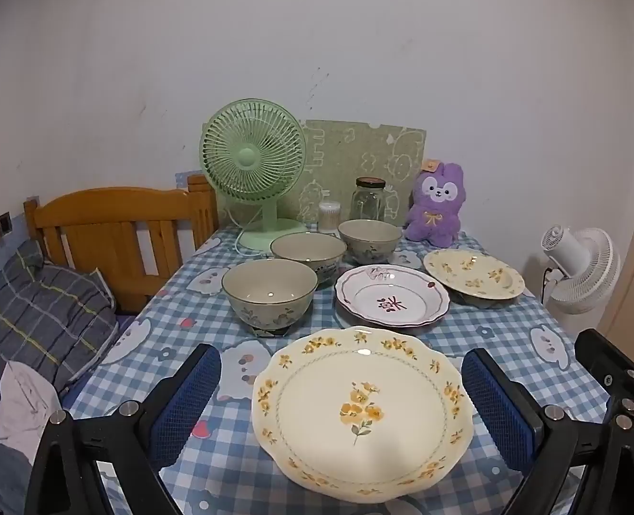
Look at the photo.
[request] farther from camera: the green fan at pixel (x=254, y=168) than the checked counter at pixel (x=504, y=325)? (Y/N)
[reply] Y
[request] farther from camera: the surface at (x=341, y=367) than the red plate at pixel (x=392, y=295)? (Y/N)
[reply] N
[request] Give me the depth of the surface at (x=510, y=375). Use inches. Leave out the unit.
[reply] 11.5
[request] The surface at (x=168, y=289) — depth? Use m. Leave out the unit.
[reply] 0.475
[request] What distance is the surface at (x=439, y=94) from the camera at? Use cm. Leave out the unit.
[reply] 63.3
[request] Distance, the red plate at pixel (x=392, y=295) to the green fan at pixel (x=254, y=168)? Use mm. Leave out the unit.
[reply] 338
